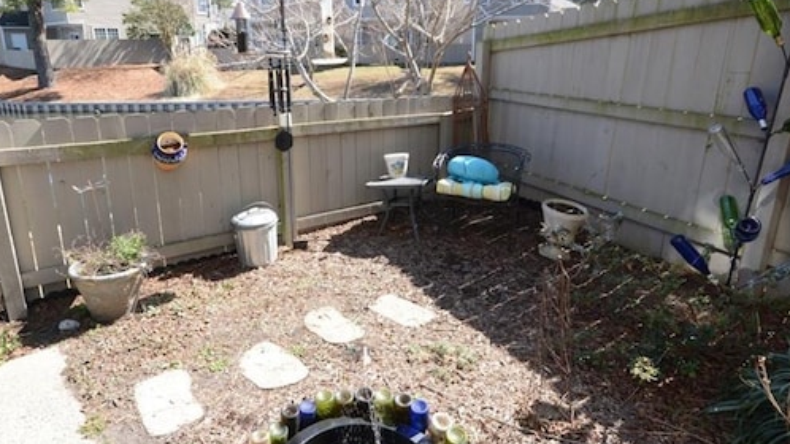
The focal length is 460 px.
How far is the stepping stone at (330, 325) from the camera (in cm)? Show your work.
Endpoints: (309, 311), (356, 341)
Real size ≈ 33.4 cm
Apparent size = √((356 − 309)² + (341 − 311)²) = 56 px
Distance from the camera = focal length × real size / apparent size = 460 × 33.4 / 56 = 274.4 cm
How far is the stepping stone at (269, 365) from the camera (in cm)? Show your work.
Endpoints: (238, 366), (306, 366)
Real size ≈ 35.3 cm
Apparent size = 306 − 238 = 68 px
Distance from the camera = focal length × real size / apparent size = 460 × 35.3 / 68 = 238.8 cm
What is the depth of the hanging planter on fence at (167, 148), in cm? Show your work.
Endpoints: (169, 130), (169, 170)
Real size ≈ 28.3 cm
Apparent size = 170 − 130 = 40 px
Distance from the camera = focal length × real size / apparent size = 460 × 28.3 / 40 = 325.4 cm
